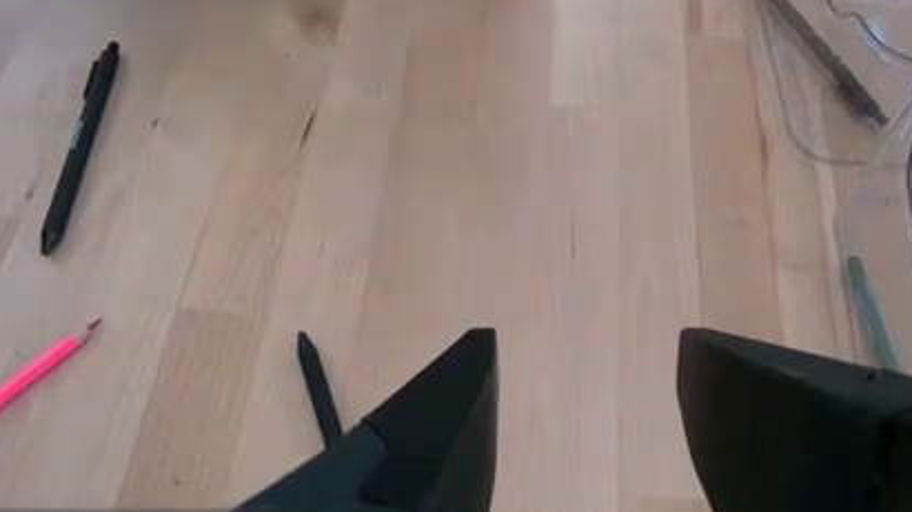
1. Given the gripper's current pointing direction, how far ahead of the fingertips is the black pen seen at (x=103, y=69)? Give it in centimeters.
Approximately 34.9 cm
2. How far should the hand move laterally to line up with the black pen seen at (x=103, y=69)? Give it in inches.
Left: 10.7 in
